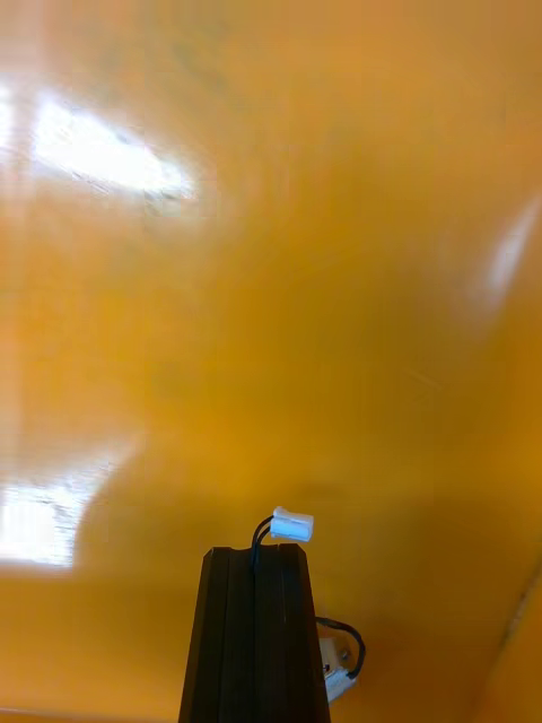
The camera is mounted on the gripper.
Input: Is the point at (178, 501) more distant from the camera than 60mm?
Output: Yes
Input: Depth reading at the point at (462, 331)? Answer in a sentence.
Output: Along the camera's viewing axis, the point at (462, 331) is 106mm out.
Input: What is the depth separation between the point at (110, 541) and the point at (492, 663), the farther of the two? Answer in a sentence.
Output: The distance from the camera to the point at (492, 663) exceeds that to the point at (110, 541) by 22mm.
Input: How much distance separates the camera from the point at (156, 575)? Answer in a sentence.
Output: Relative to the camera, the point at (156, 575) sits at a depth of 122mm.
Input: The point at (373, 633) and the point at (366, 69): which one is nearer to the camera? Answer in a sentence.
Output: The point at (373, 633) and the point at (366, 69) differ in depth, and the closer of them is the point at (366, 69).
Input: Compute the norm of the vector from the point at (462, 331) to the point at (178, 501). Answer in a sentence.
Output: The distance of the point at (462, 331) from the point at (178, 501) is about 83mm.
